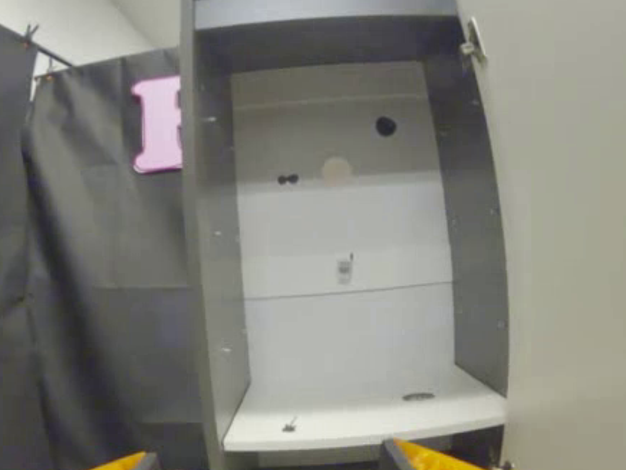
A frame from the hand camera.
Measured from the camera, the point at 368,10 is 0.54m away.
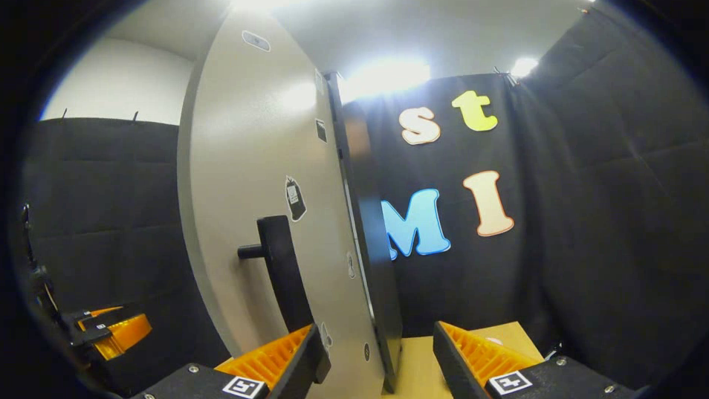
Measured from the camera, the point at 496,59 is 1.00m away.
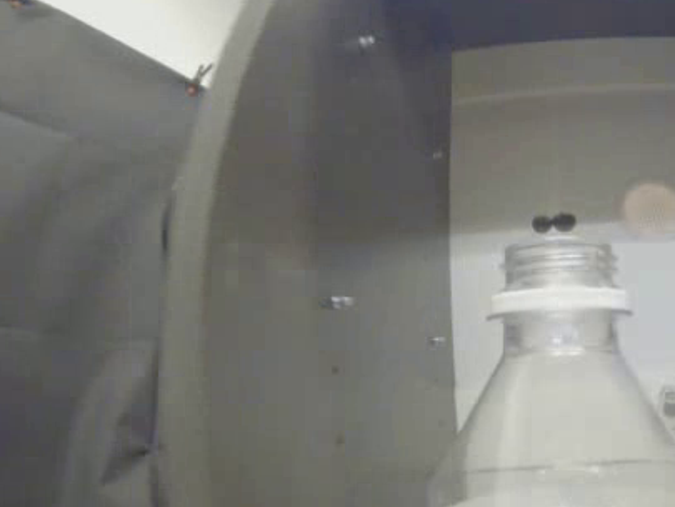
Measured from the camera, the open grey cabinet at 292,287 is 0.21m away.
